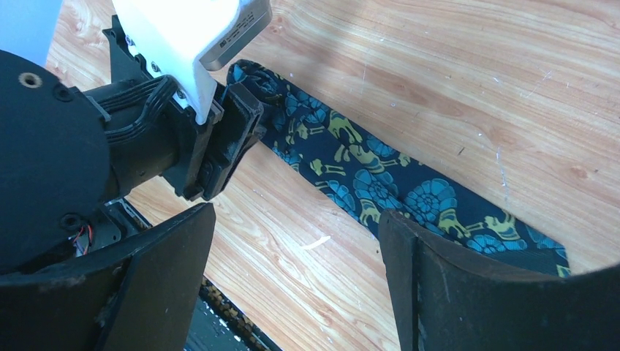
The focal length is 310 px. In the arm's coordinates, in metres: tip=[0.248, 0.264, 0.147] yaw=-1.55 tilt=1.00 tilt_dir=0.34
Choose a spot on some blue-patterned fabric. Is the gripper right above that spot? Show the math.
Blue-patterned fabric: at (367, 175)
Where the gripper would land: (366, 202)
Gap right in the image ≈ 0.001 m
Gap up in the image ≈ 0.022 m
Image right, in the arm's axes = (cos(yaw), sin(yaw)) = (cos(-1.55), sin(-1.55)) = (0.021, -1.000)
Image up, in the arm's axes = (-sin(yaw), cos(yaw)) = (1.000, 0.021)
Move = gap right × image right + gap up × image up = 0.001 × (0.021, -1.000) + 0.022 × (1.000, 0.021) = (0.022, -0.001) m
New position = tip + move = (0.248, 0.264) + (0.022, -0.001) = (0.270, 0.263) m
Distance to move = √(0.022² + (-0.001)²) = 0.022 m
Lined up (within 0.02 m)? 0.022 ≥ 0.02, so no
